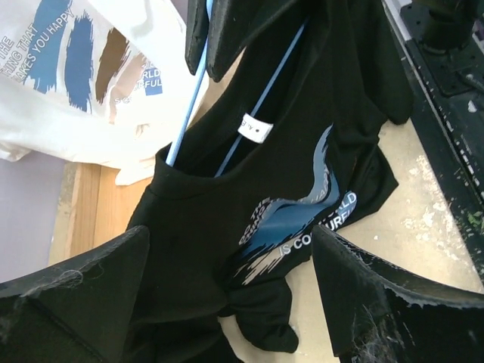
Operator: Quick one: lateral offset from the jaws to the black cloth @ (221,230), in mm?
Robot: left by 10mm
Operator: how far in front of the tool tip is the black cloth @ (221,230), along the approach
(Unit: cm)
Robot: 4.3cm
